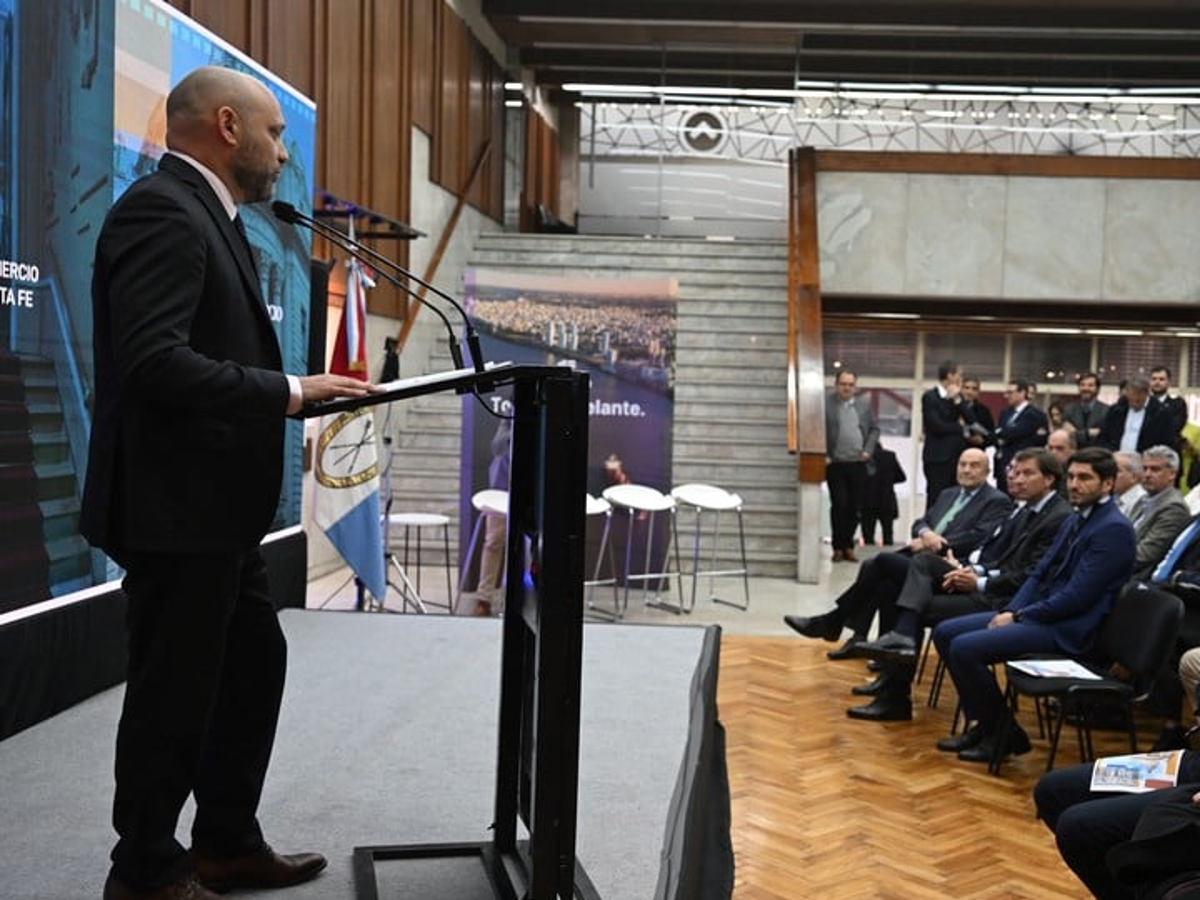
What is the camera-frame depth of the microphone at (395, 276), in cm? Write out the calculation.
Edges: (278, 200), (481, 371)
True size across the line of sight ≈ 44.6 cm
Apparent size = √((481 − 278)² + (371 − 200)²) = 265 px
Focal length ≈ 1340 px
Depth = focal length × true size ÷ apparent size = 1340 × 44.6 ÷ 265 = 225.5 cm
